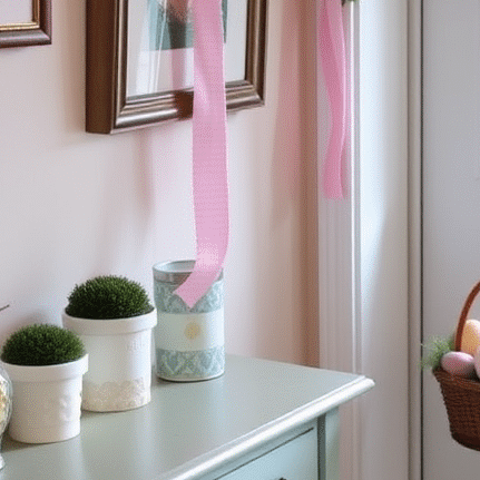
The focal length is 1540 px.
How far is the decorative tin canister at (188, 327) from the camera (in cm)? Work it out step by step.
Edge pixels: (188, 259), (191, 381)
True size: about 18.1 cm
Apparent size = sqrt((191 - 188)^2 + (381 - 259)^2) = 122 px
Depth = focal length * true size / apparent size = 1540 * 18.1 / 122 = 228.5 cm
